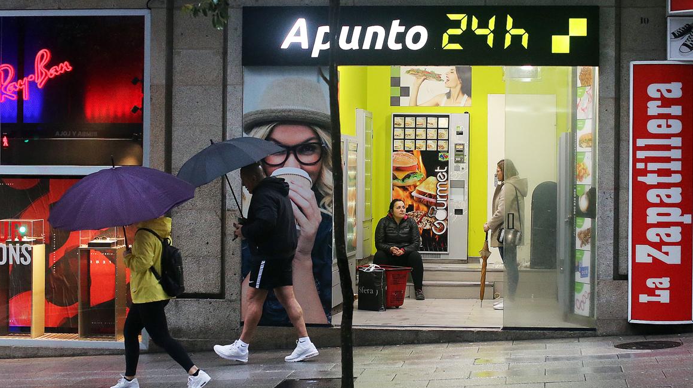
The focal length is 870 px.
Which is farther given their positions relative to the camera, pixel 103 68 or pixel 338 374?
pixel 103 68

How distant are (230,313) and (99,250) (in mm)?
1571

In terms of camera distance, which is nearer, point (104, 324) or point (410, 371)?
point (410, 371)

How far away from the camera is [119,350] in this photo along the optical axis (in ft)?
30.2

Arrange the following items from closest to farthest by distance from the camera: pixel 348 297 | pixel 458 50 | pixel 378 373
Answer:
pixel 348 297 → pixel 378 373 → pixel 458 50

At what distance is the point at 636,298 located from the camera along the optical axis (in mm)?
8624

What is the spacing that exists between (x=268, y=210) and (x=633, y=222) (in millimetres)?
3669

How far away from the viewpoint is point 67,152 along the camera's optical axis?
30.2 ft

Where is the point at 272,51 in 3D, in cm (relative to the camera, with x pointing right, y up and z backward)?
(-76, 147, -895)

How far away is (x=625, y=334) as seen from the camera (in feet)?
28.7

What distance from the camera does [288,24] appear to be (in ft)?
29.3

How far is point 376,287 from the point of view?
10.4 meters

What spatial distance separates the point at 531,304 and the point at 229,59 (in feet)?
13.2

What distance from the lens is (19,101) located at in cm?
927

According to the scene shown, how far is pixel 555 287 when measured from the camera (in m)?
9.00

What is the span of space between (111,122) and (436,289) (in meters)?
4.90

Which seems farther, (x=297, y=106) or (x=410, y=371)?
(x=297, y=106)

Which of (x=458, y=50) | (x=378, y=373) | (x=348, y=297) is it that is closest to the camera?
(x=348, y=297)

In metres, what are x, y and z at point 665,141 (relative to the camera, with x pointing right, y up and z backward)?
(3.13, 0.52, -8.55)

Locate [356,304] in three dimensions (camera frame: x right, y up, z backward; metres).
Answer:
(0.12, -1.41, -11.06)

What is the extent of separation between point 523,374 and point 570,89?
3.23 meters

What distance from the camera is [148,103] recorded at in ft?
29.7

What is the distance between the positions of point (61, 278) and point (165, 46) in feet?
9.00
